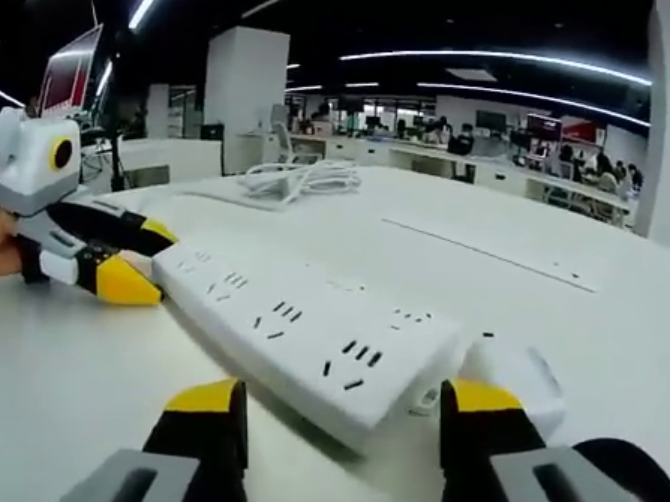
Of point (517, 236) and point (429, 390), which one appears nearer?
point (429, 390)

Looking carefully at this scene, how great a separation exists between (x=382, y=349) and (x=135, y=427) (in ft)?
0.388

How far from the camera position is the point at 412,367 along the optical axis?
0.119 meters

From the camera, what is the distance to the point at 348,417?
0.101m

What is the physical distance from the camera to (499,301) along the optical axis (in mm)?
233

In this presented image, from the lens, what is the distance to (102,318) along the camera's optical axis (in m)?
0.171

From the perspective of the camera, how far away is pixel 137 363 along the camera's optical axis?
14.2 cm

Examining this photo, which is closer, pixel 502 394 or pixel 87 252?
pixel 502 394

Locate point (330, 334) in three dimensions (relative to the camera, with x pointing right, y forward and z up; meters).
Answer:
(-0.002, 0.139, -0.038)

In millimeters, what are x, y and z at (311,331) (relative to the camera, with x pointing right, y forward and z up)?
(-11, 141, -37)

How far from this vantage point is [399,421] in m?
0.125

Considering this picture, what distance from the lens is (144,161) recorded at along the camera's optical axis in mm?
1707

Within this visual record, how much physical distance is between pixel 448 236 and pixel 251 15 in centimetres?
499.9

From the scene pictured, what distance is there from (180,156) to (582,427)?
2.226m

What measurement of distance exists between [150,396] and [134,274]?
9.5 centimetres

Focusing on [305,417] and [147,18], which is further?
[147,18]

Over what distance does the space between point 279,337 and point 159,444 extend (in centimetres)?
7.9

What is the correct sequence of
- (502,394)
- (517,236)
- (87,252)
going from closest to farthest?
(502,394) < (87,252) < (517,236)

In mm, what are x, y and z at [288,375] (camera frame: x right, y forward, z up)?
(-19, 120, -50)

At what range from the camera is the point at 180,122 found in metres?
4.731

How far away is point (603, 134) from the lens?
356.3cm

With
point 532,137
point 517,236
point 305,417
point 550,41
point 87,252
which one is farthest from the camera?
point 532,137

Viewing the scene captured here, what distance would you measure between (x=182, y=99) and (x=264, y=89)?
1.786 metres
